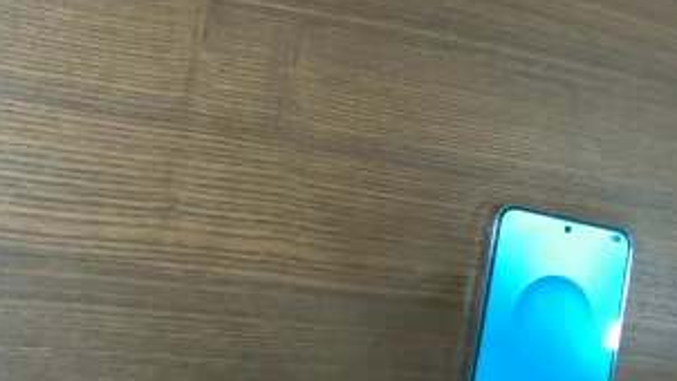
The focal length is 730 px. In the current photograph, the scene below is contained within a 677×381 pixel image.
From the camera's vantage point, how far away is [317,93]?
0.945 feet

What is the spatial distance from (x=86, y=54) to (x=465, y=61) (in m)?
0.154

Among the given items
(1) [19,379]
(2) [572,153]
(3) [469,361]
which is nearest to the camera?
(1) [19,379]

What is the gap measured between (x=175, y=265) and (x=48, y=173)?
0.056 meters

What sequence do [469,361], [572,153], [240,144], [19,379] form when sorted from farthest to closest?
[572,153], [469,361], [240,144], [19,379]

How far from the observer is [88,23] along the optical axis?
0.849ft

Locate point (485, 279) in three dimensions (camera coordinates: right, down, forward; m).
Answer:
(0.061, 0.037, 0.309)

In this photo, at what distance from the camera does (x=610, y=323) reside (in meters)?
0.322

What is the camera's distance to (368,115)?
0.295m

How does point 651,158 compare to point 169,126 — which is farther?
point 651,158

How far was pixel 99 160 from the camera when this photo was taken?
0.850 feet

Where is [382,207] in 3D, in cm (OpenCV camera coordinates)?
(1.7, 0.7, 29.6)

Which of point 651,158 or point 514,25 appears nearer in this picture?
point 514,25

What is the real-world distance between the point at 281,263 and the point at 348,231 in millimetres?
30

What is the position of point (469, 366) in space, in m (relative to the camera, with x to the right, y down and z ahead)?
(0.055, 0.074, 0.308)

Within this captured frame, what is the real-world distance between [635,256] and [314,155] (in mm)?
161

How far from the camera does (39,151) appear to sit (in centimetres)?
25.2

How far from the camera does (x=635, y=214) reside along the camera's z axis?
340 mm

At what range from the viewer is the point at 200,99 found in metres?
0.272

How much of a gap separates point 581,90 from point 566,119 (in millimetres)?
16

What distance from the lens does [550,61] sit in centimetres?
32.6

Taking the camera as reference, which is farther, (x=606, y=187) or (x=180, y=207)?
(x=606, y=187)

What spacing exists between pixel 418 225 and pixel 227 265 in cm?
8.1
